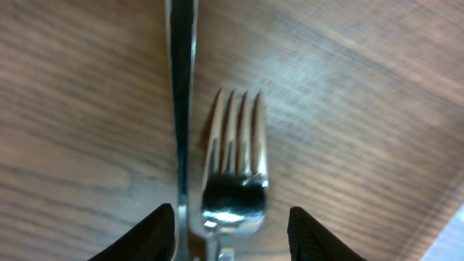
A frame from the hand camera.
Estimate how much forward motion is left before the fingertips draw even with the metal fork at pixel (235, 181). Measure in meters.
0.016

